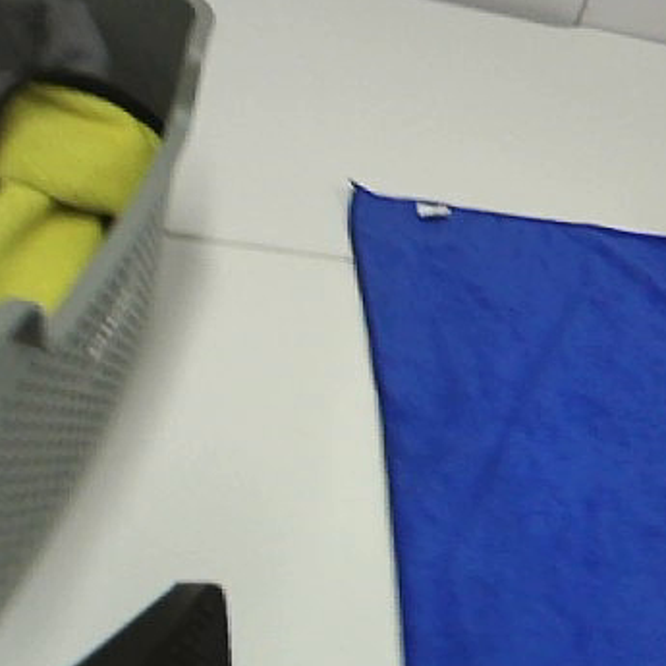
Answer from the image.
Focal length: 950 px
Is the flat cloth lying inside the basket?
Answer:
No, it is lying outside the basket on the white surface.
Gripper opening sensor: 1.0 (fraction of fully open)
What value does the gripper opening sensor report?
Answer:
The gripper opening sensor reports 1.0, as a fraction of fully open.
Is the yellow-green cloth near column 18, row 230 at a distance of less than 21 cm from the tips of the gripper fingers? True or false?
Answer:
False.
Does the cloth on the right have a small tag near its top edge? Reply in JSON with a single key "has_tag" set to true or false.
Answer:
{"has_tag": true}
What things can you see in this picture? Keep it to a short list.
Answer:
A gray basket, yellow cloth, a blue cloth, a white surface and part of a black object.
